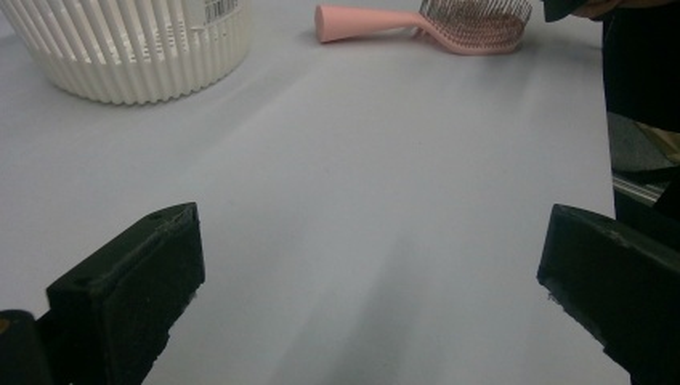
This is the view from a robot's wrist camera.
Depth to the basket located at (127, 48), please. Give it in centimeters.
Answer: 19.8 centimeters
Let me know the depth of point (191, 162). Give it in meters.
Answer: 0.205 meters
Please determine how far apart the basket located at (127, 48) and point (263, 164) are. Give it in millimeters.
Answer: 101 millimeters
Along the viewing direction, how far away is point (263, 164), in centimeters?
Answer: 21.2 centimeters
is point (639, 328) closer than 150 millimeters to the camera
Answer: Yes
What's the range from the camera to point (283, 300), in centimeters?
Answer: 15.8 centimeters
